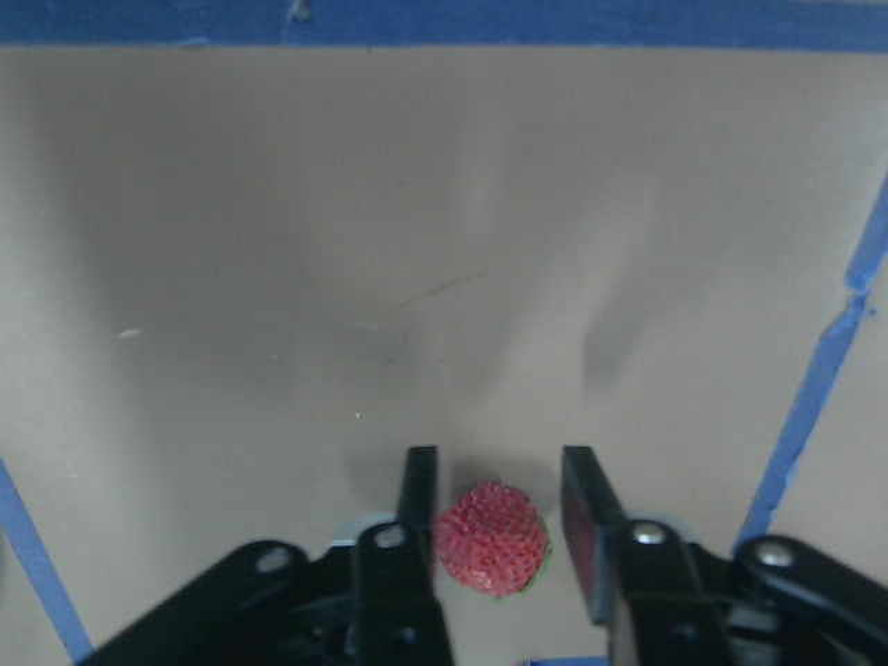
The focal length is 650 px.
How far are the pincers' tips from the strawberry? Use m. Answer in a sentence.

It measures 0.022 m.

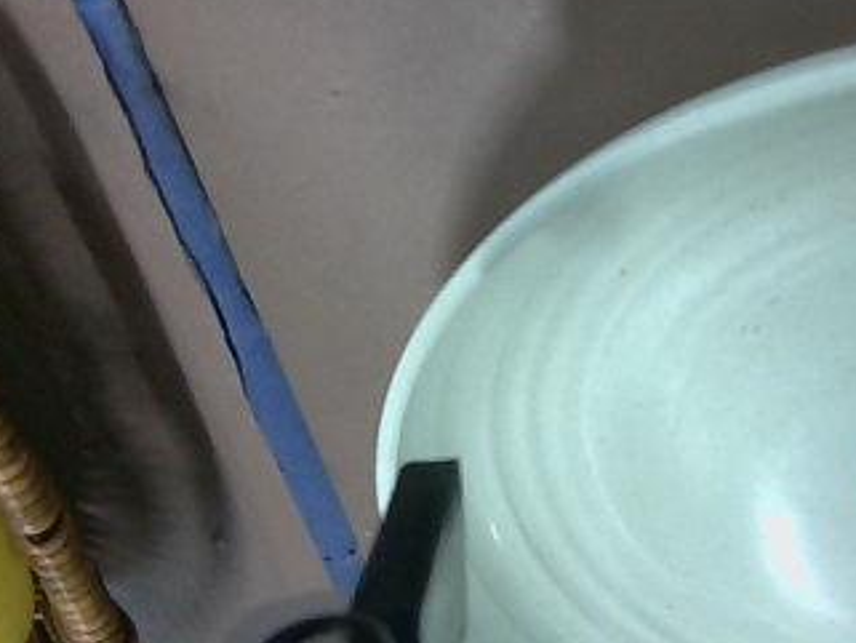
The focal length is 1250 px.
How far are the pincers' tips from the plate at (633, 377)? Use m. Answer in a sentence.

It measures 0.042 m.

